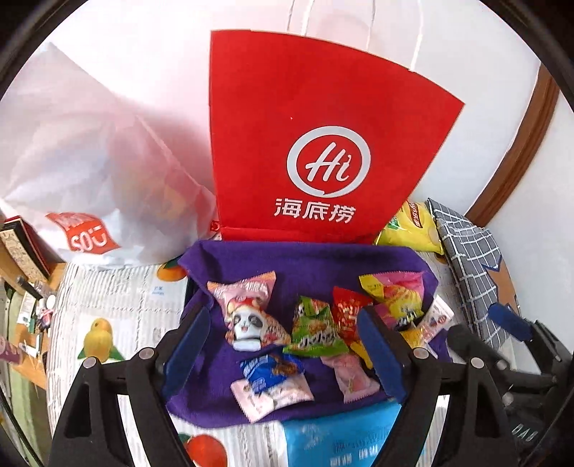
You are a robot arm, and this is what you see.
From where the picture was taken, the surface at (338, 381) is about 8 in away.
The camera is separated from the surface at (280, 403) by 7 in.
The depth of the surface at (176, 254) is 11 in.
Of the surface at (182, 341) and the surface at (342, 163), the one with the larger depth is the surface at (342, 163).
From the surface at (342, 163) to the surface at (176, 254) it is 9 in.
The 3D distance between the surface at (400, 214) and the surface at (182, 341) comes to 15 in.
From the lens, the surface at (277, 408) is about 7 in away.
The camera's distance to the surface at (400, 214) comes out to 14 in.
